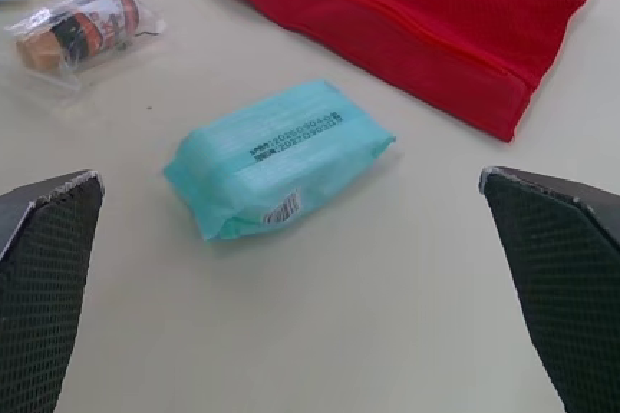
What would you say the width of the teal packet at x=266, y=165 is (inches)? Just the number. -> 2.0
Say the depth of the teal packet at x=266, y=165. (in inches) Just the number. -> 8.8
